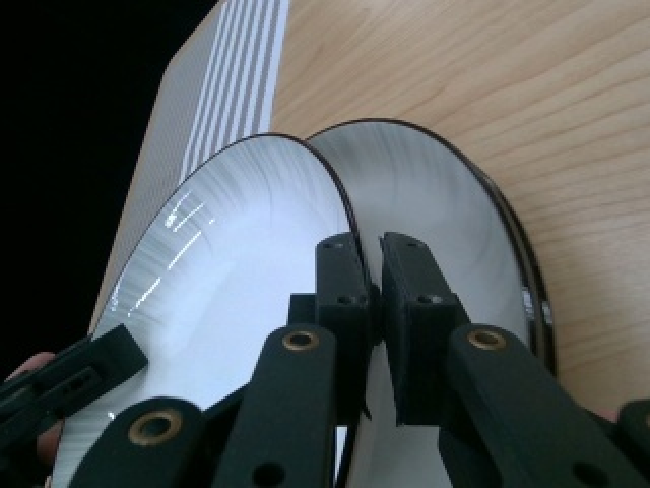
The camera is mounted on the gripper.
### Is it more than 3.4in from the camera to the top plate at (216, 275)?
yes

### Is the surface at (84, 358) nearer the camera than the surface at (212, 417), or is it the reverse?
the surface at (212, 417)

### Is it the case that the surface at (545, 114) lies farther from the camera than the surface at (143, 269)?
no

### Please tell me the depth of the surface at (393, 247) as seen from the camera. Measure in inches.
3.7in

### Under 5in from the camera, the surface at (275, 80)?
no

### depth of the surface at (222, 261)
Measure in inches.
7.8in

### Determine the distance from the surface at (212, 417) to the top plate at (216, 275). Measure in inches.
5.6in

